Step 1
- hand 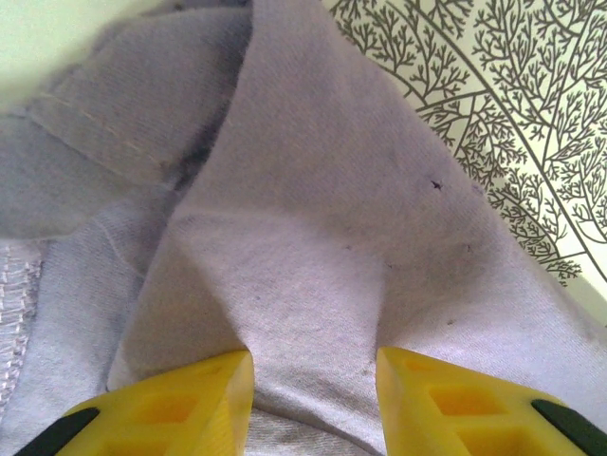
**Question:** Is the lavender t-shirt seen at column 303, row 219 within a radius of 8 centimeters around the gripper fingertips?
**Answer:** Yes.

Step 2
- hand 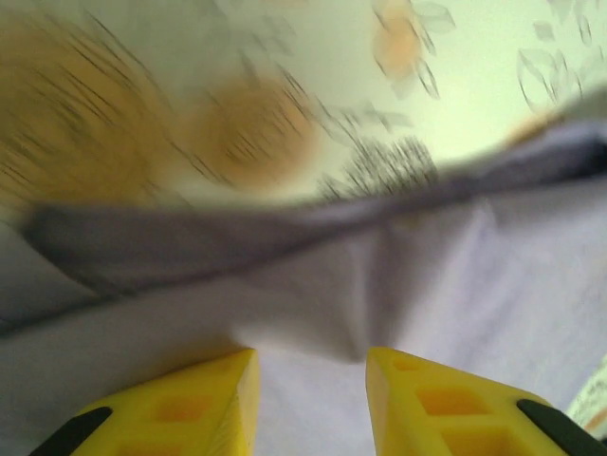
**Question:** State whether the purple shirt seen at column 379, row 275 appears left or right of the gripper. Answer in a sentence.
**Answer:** In the photo, the purple shirt seen at column 379, row 275 is found to the right of the gripper.

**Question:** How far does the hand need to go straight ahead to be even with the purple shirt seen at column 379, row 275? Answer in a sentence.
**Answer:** Along the tool axis, the purple shirt seen at column 379, row 275 sits beyond the tool tip by 3 centimeters.

